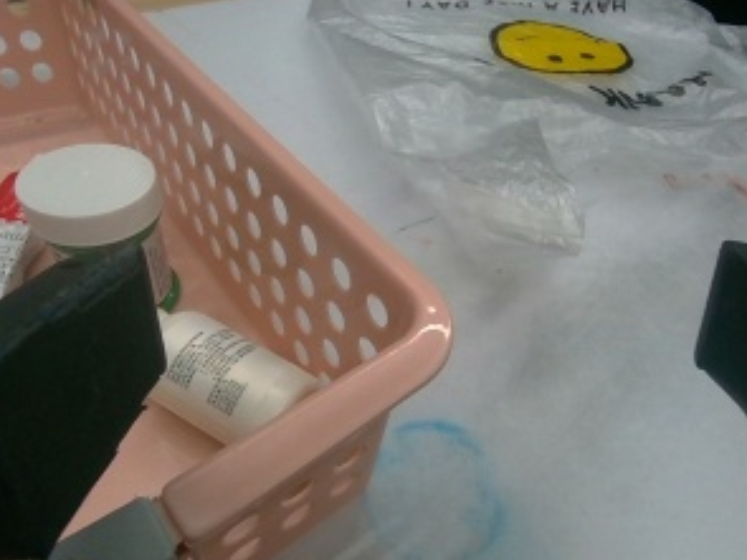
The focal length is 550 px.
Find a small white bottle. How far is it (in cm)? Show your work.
Position in the image: (229, 386)
Edges: (193, 425), (244, 337)
Span in the image = sqrt((244 - 193)^2 + (425 - 337)^2) = 102 px
True span: about 2.9 cm
Depth = focal length * true span / span in the image = 550 * 2.9 / 102 = 15.6 cm
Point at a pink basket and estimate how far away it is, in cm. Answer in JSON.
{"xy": [8, 74], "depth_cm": 26.7}
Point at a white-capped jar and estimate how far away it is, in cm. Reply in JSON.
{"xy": [87, 186], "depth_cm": 17.0}
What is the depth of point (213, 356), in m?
0.160
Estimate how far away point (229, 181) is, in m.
0.174
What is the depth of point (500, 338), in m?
0.221
